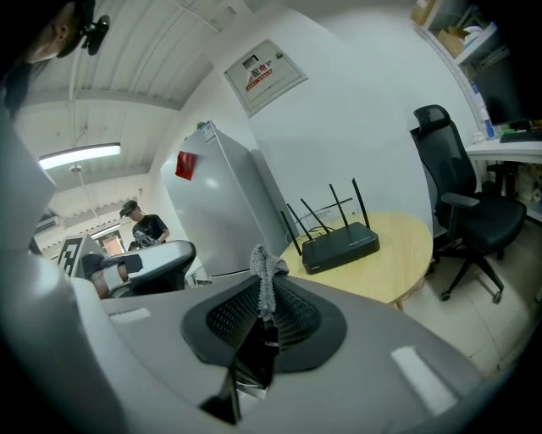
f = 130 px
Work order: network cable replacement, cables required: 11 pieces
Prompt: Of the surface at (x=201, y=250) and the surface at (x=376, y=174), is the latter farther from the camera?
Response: No.

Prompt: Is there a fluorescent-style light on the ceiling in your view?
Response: Yes, a long white light is lit on the ceiling.

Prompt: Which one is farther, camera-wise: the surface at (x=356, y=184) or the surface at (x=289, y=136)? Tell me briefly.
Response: It would be the surface at (x=289, y=136).

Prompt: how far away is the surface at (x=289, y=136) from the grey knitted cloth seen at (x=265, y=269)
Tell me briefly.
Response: Just about 73.1 cm.

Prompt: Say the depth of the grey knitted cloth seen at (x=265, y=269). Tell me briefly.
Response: 10.1 cm or so.

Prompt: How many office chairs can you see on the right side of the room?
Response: There is one office chair on the right side.

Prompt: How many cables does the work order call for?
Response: The work order calls for 11 pieces.

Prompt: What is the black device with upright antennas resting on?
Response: It is resting on a light wooden table with a rounded edge.

